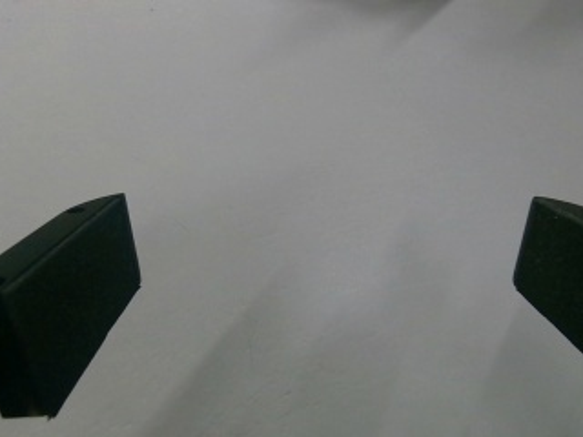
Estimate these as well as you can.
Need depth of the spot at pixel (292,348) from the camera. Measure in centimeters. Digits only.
12.9
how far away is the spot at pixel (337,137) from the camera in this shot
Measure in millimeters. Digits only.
186
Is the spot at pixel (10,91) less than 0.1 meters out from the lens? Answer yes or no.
no
